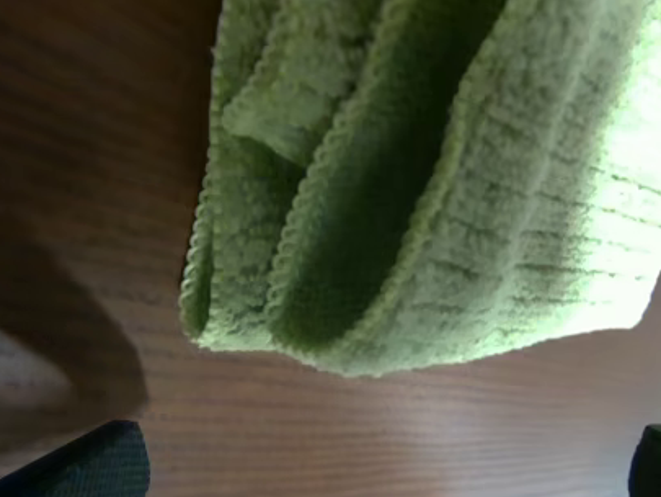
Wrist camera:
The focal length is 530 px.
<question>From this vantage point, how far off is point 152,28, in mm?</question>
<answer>Maybe 86 millimeters.</answer>
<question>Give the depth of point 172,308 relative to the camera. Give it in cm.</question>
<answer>Roughly 10.5 centimeters.</answer>
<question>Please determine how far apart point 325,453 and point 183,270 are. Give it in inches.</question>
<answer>Roughly 2.9 inches in a straight line.</answer>
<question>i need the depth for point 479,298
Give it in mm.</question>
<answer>It's roughly 93 millimeters from the lens.</answer>
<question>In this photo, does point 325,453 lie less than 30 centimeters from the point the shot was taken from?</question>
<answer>Yep.</answer>
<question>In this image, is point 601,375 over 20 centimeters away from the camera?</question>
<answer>Yep.</answer>
